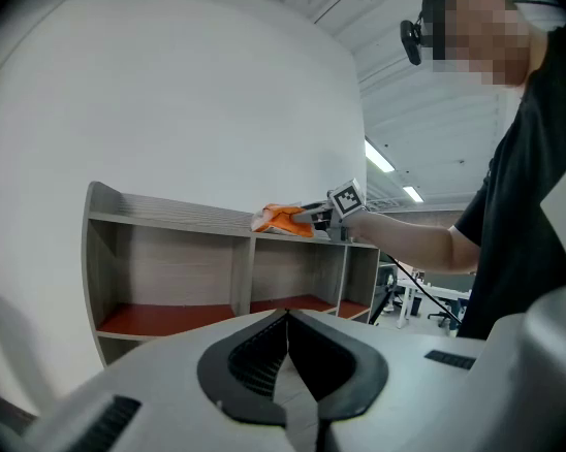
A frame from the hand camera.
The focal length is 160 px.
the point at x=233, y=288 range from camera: 0.38 m
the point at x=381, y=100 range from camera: 1.38 m
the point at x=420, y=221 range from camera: 3.90 m
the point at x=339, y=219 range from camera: 0.37 m
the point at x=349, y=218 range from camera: 0.37 m
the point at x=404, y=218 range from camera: 4.36 m
